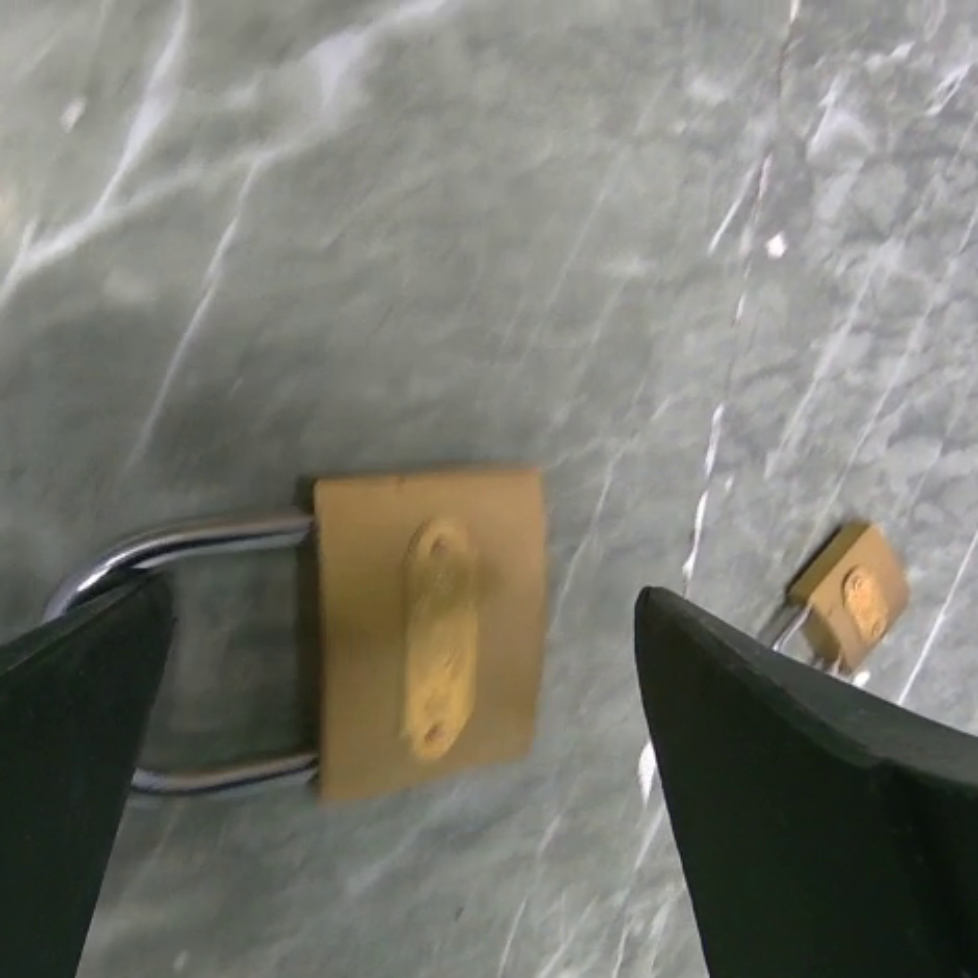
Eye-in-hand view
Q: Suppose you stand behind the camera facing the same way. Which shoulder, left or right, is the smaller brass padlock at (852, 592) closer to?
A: right
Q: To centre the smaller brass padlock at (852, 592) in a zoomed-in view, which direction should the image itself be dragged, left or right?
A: left
